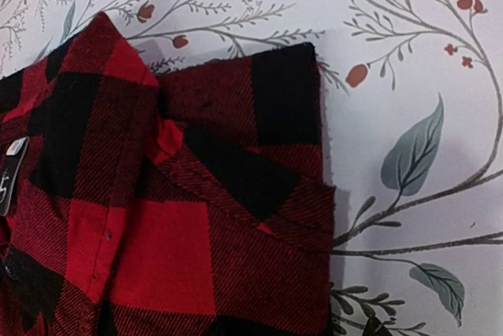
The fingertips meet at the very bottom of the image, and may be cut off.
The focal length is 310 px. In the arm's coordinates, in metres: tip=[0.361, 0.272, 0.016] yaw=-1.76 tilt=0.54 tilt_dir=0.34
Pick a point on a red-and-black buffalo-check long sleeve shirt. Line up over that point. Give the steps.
Red-and-black buffalo-check long sleeve shirt: pixel (165, 232)
Going straight down, the gripper lands at: (294, 333)
Gap right in the image ≈ -0.034 m
Gap up in the image ≈ 0.035 m
Image right, in the arm's axes = (cos(yaw), sin(yaw)) = (cos(-1.76), sin(-1.76)) = (-0.188, -0.982)
Image up, in the arm's axes = (-sin(yaw), cos(yaw)) = (0.982, -0.188)
Move = gap right × image right + gap up × image up = -0.034 × (-0.188, -0.982) + 0.035 × (0.982, -0.188) = (0.041, 0.027) m
Goal = tip + move = (0.361, 0.272) + (0.041, 0.027) = (0.402, 0.299) m
Distance to move = √(0.041² + 0.027²) = 0.049 m
Lined up before moving (within 0.02 m)? 0.049 ≥ 0.02, so no
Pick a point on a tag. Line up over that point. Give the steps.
Tag: pixel (17, 149)
Going straight down, the gripper lands at: (294, 333)
Gap right in the image ≈ -0.124 m
Gap up in the image ≈ 0.066 m
Image right, in the arm's axes = (cos(yaw), sin(yaw)) = (cos(-1.76), sin(-1.76)) = (-0.188, -0.982)
Image up, in the arm's axes = (-sin(yaw), cos(yaw)) = (0.982, -0.188)
Move = gap right × image right + gap up × image up = -0.124 × (-0.188, -0.982) + 0.066 × (0.982, -0.188) = (0.088, 0.109) m
Goal = tip + move = (0.361, 0.272) + (0.088, 0.109) = (0.449, 0.381) m
Distance to move = √(0.088² + 0.109²) = 0.140 m
Lined up before moving (within 0.02 m)? 0.140 ≥ 0.02, so no
